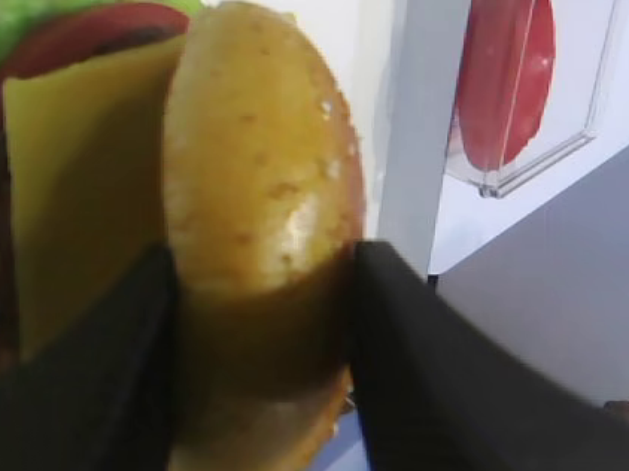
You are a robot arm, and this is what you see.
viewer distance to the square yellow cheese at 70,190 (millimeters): 129
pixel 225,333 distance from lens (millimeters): 101
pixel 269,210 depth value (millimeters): 99
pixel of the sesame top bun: 258,173
